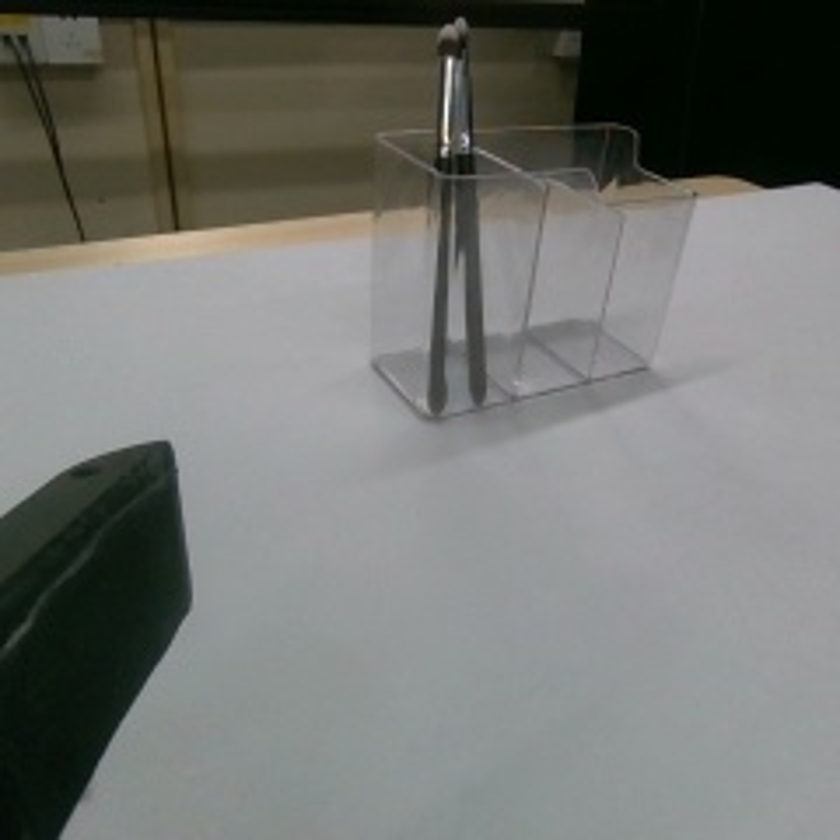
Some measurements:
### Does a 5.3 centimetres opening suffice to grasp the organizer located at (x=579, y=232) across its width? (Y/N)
N

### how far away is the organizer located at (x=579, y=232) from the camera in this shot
roughly 29.5 centimetres

